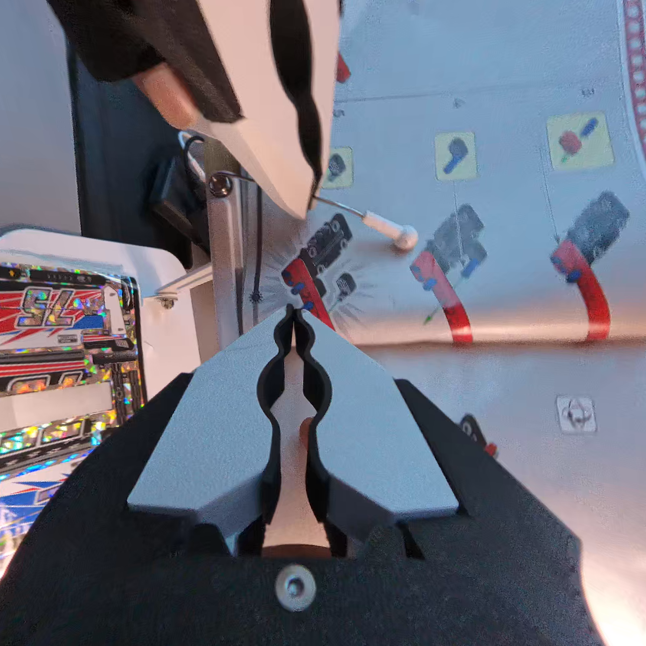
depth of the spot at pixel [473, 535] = 0.060 metres
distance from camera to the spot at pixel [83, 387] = 0.240 metres
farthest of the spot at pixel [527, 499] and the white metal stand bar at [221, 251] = the white metal stand bar at [221, 251]
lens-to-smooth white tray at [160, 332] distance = 0.313 metres
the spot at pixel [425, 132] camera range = 0.169 metres
